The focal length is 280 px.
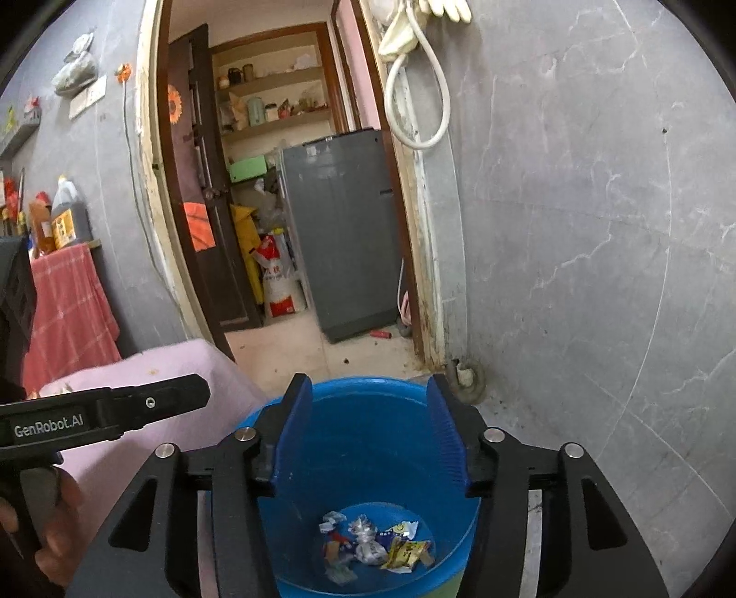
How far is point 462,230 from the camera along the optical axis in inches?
30.28

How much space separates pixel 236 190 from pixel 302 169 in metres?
0.830

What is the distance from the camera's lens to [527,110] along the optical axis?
36.8 cm

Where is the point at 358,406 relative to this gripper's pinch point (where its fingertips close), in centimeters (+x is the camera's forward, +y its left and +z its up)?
(20.6, 1.0, -8.7)

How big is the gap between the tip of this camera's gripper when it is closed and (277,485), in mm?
71

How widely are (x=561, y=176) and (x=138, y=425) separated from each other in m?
0.592

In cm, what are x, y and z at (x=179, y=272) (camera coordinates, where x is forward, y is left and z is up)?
(66.1, 51.7, 9.6)

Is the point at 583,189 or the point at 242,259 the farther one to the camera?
the point at 242,259

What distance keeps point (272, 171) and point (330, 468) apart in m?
1.594

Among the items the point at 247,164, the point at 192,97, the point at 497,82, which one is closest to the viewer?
the point at 497,82

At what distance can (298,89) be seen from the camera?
1.554 m

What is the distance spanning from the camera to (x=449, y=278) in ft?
2.721

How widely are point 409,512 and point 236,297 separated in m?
1.416

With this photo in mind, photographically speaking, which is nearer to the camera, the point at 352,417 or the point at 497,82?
the point at 352,417

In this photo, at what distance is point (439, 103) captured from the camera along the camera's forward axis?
0.616 meters

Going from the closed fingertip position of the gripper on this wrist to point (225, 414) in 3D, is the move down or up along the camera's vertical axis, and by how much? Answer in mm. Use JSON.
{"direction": "down", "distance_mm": 84}

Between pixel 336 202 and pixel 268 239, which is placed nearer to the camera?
pixel 336 202

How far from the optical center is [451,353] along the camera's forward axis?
93.6 cm

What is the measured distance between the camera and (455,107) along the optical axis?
0.575 m

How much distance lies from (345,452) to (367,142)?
106.3 cm

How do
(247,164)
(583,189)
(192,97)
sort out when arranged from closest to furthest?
1. (583,189)
2. (192,97)
3. (247,164)

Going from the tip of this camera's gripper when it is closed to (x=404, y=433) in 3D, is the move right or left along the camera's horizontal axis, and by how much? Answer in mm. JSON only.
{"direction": "right", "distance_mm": 47}

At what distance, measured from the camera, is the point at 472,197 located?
665 mm

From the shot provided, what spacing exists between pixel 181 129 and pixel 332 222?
1.074 m

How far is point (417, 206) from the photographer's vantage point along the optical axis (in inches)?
29.30

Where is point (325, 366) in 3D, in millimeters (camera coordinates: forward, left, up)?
(1109, 160, -237)

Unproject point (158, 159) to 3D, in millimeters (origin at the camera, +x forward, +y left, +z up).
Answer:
(549, 579, 412)
